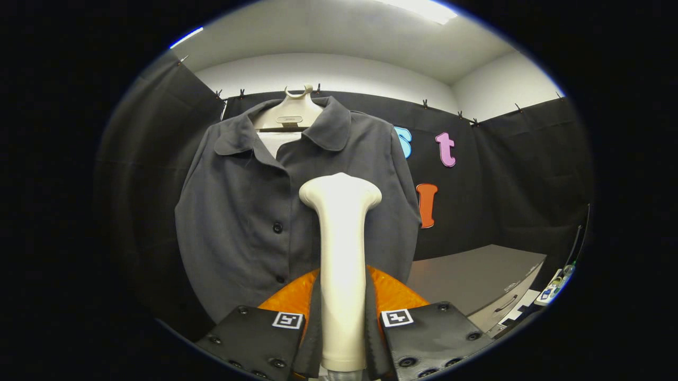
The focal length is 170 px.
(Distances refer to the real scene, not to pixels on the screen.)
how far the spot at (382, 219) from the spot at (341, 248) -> 0.157 m
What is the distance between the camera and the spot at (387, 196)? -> 0.283 m
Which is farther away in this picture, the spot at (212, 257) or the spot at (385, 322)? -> the spot at (212, 257)
